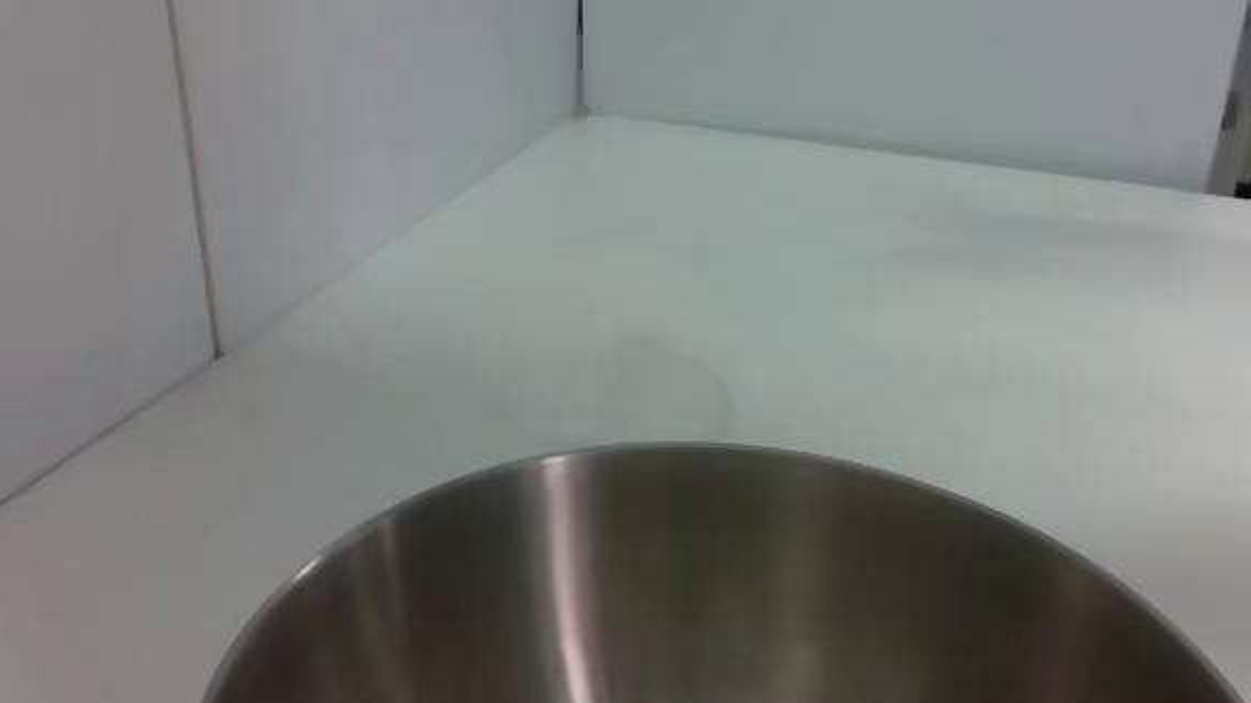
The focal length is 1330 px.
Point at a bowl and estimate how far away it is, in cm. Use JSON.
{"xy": [821, 618], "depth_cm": 38.0}
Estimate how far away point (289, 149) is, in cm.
61.7
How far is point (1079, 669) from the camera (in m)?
0.334
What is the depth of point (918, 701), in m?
0.366
